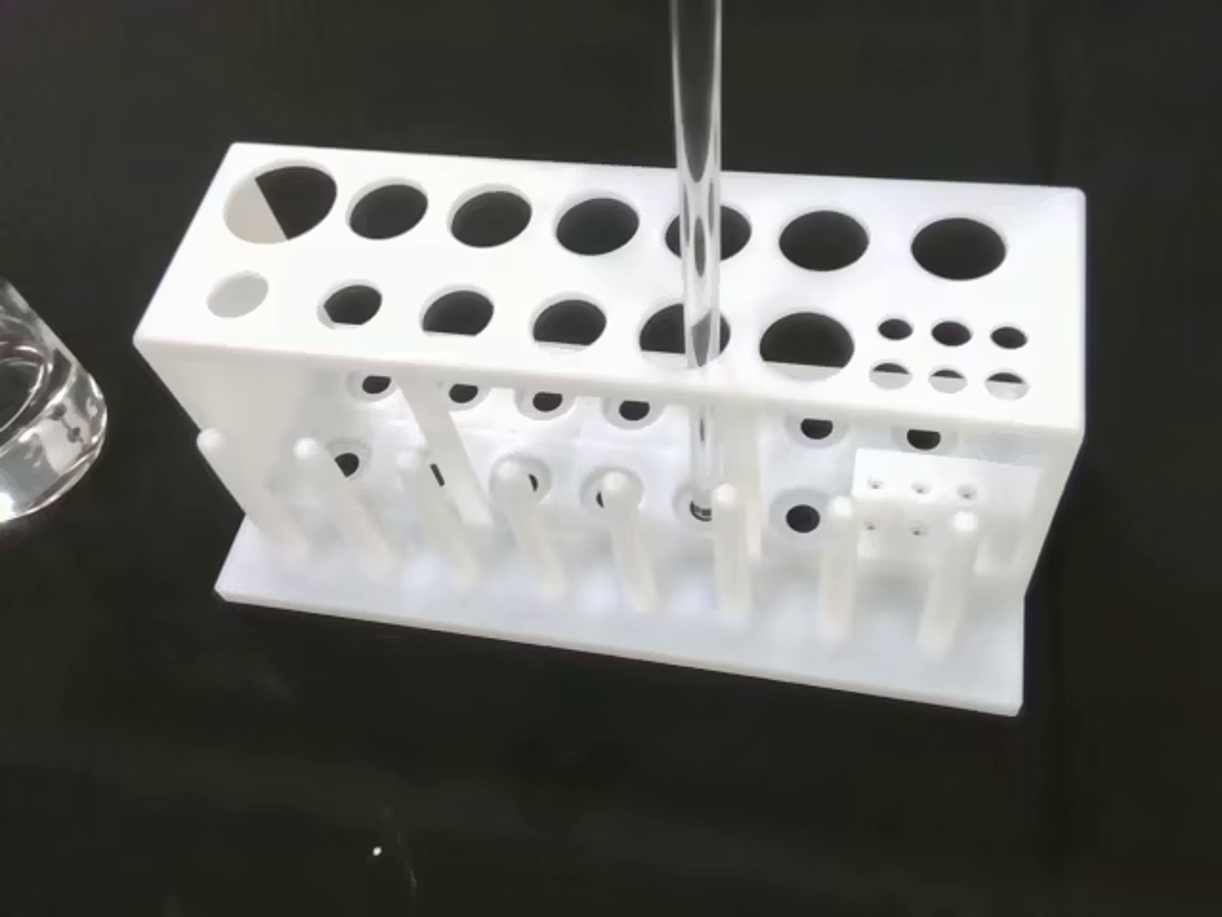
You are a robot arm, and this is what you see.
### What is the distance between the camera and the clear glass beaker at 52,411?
Roughly 0.367 metres.

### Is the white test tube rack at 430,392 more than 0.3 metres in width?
No.

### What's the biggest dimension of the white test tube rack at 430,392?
It's about 0.227 metres long.

